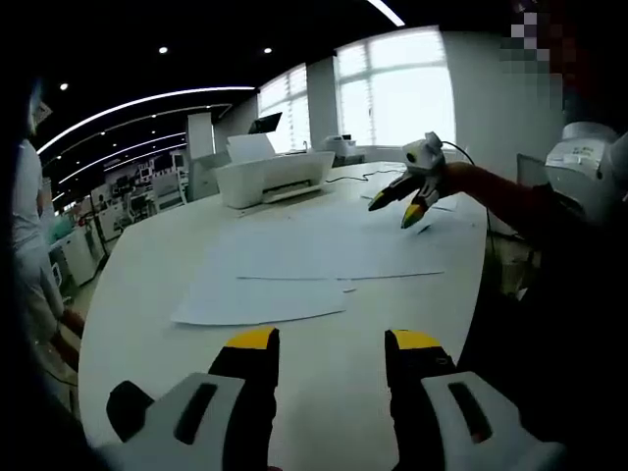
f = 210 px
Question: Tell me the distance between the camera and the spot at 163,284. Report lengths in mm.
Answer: 251 mm

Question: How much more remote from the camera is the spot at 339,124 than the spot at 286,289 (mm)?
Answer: 2627 mm

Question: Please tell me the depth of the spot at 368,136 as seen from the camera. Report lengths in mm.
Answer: 2704 mm

